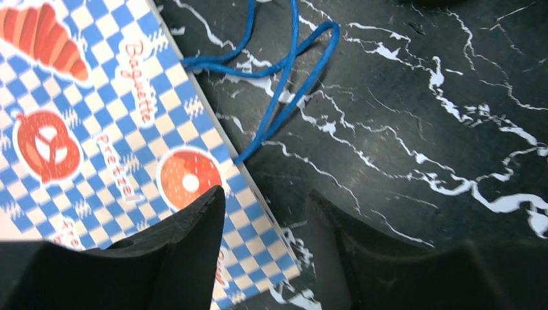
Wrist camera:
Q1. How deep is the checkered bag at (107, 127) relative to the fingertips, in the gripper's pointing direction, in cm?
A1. Approx. 5.5 centimeters.

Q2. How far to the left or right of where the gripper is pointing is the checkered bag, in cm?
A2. Left 10.8 centimeters.

